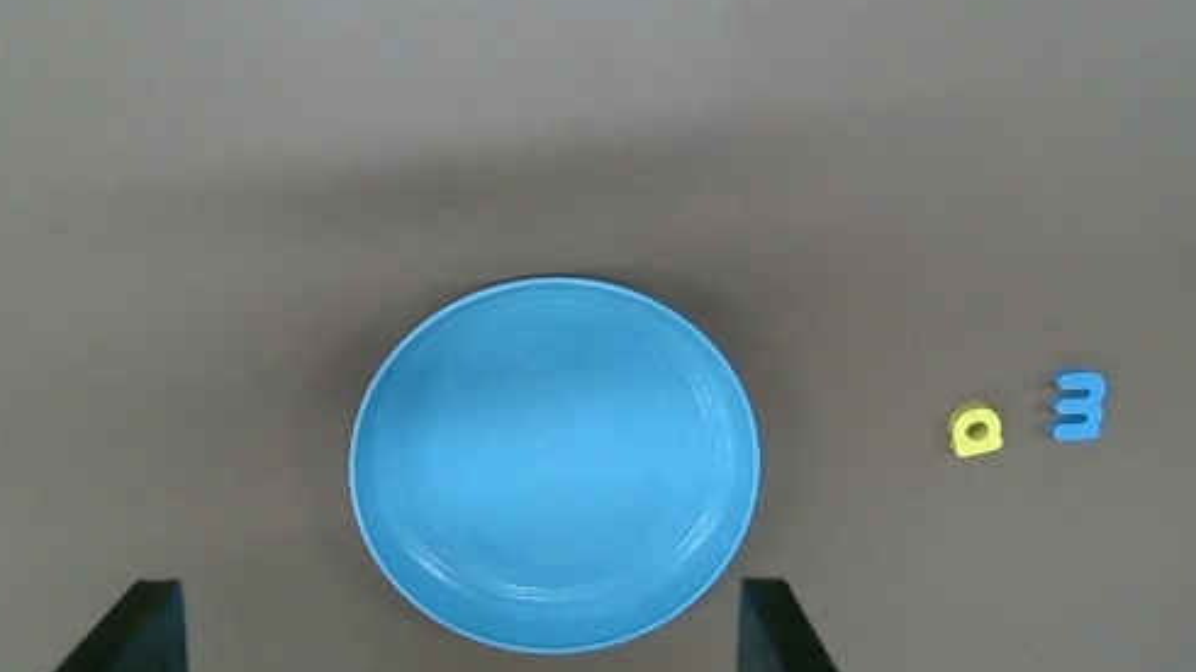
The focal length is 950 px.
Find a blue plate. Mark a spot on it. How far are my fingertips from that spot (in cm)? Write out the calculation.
Where the fingertips would meet: pixel (464, 601), depth: about 16.4 cm
Blue plate: pixel (556, 454), depth: about 47.2 cm
Forward = object depth - fingertip depth = 47.2 - 16.4 = 30.8 cm
Right of the fingertips: about 2.7 cm
Down from the fingertips: about 4.3 cm
Straight-line distance = sqrt(forward^2 + right^2 + down^2) = sqrt(30.8^2 + 2.7^2 + 4.3^2) = 31.2 cm
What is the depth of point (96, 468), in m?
0.473
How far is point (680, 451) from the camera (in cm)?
47.1
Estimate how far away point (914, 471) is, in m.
0.483
